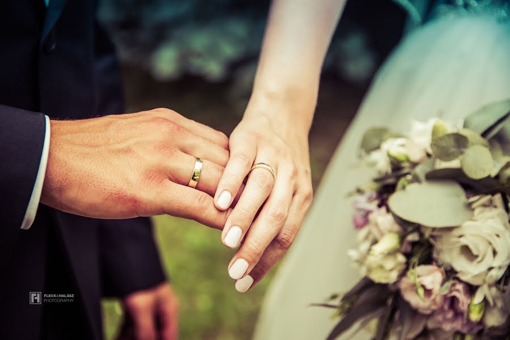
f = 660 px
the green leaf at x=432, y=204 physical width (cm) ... 3.9
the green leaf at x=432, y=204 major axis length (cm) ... 7.2
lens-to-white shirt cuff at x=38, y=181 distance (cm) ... 51.0
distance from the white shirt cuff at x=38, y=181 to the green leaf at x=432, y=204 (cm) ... 32.6
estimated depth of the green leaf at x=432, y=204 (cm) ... 56.4
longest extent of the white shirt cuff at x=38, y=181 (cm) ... 8.9
